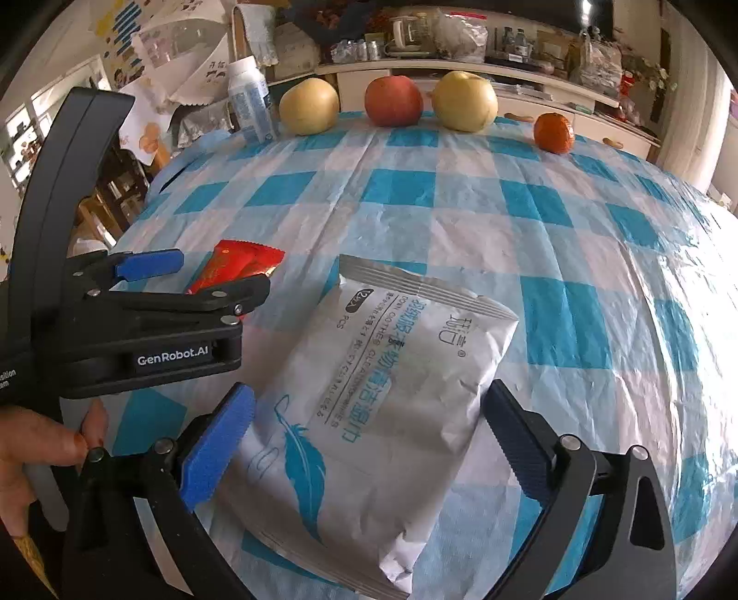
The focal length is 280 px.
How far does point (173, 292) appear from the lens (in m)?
0.178

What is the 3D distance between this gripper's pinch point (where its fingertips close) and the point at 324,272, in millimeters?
75

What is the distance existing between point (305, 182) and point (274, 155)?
10.1cm

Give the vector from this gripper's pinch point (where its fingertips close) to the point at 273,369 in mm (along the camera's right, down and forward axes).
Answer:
(-50, -4, 5)

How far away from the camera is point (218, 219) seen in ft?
0.736

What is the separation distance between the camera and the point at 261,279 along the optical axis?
15.1cm

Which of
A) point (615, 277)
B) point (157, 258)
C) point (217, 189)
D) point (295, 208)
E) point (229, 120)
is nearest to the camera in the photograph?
point (615, 277)

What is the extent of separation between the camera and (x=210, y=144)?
0.392 meters

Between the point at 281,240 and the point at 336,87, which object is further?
the point at 336,87

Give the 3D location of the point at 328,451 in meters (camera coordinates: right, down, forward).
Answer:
(-0.015, 0.051, 0.090)

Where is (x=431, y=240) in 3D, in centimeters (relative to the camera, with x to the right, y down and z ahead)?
(3.8, -4.1, 17.4)

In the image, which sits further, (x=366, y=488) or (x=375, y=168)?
(x=375, y=168)

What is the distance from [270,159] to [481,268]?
0.877ft

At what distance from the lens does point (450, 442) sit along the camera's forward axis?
0.285 ft

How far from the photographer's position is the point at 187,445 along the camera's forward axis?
63 millimetres

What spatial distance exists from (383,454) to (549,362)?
9.2 centimetres

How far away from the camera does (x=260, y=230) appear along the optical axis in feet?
0.664

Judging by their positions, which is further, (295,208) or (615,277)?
(295,208)

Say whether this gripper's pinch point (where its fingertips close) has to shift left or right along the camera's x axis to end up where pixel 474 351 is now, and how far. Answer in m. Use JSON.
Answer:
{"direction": "right", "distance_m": 0.040}

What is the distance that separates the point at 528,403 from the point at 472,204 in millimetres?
146

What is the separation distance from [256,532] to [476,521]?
0.087 m

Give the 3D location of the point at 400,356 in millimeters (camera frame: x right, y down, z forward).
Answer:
(11, 20, 110)

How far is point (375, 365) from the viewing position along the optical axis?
0.109 m

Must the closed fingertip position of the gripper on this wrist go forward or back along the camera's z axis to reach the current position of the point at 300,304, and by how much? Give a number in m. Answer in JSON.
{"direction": "forward", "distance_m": 0.026}

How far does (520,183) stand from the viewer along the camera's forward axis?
20.8cm

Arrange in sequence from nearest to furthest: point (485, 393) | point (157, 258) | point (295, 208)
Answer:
point (485, 393), point (157, 258), point (295, 208)

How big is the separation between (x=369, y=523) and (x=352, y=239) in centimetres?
15.8
